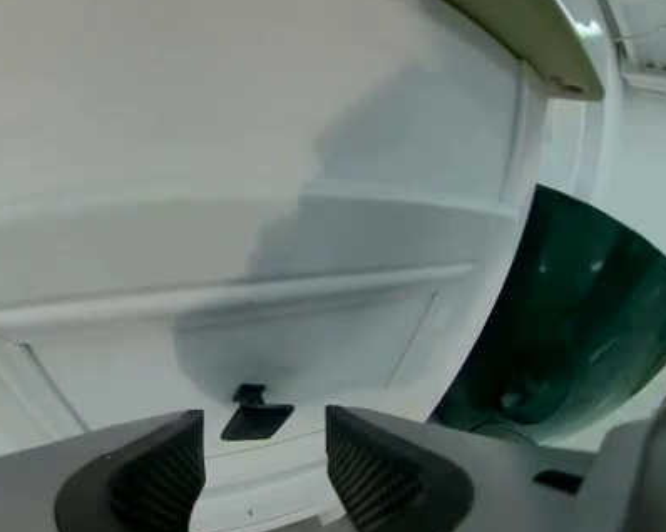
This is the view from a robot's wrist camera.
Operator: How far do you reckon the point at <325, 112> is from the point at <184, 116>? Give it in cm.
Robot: 4.5 centimeters
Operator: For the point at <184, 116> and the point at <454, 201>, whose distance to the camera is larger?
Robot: the point at <454, 201>
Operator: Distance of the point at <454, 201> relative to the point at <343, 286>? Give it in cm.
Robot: 7.3 centimeters
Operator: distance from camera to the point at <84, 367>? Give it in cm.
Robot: 6.4 centimeters
